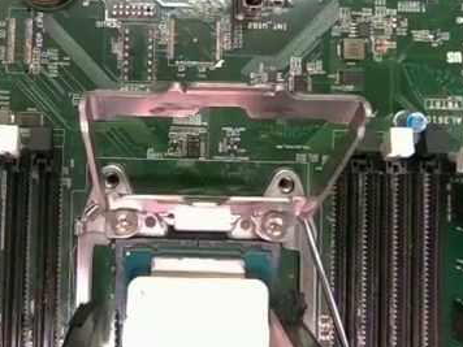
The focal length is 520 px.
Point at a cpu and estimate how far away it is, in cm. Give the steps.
Position in the image: (197, 337)
Edges: (118, 323), (268, 326)
Size in the image = √((268 − 118)² + (326 − 323)²) = 150 px
True size ≈ 4.4 cm
Depth = focal length × true size / size in the image = 520 × 4.4 / 150 = 15.3 cm
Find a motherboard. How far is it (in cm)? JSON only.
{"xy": [171, 38], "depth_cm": 16.9}
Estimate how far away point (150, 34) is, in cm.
16.9
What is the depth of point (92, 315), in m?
0.14
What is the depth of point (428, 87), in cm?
16.8
